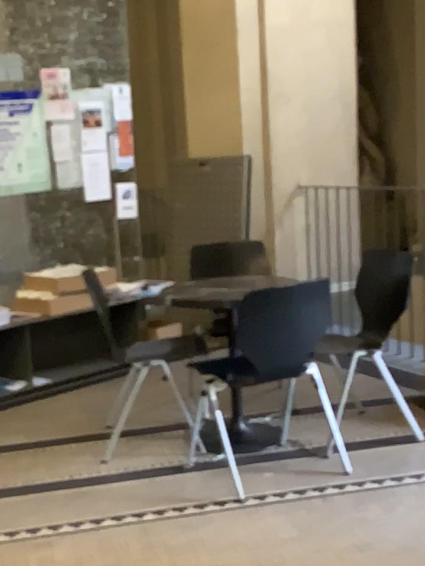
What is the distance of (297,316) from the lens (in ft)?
14.3

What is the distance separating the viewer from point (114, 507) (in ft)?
11.9

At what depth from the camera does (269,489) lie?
3767 millimetres

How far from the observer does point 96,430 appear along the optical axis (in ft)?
15.4

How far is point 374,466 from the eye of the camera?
3.97 m

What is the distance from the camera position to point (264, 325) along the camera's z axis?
14.2 feet
